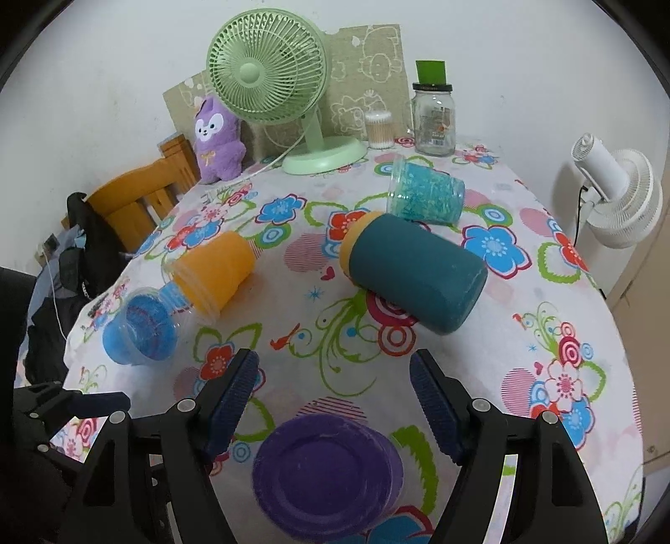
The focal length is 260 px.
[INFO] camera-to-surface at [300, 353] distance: 199 millimeters
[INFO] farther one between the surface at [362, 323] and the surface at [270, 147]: The surface at [270, 147]
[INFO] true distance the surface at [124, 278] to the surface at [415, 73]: 708 millimeters
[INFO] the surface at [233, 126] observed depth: 458 millimeters
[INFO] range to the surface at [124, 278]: 352 millimeters
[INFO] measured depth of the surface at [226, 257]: 228 millimeters
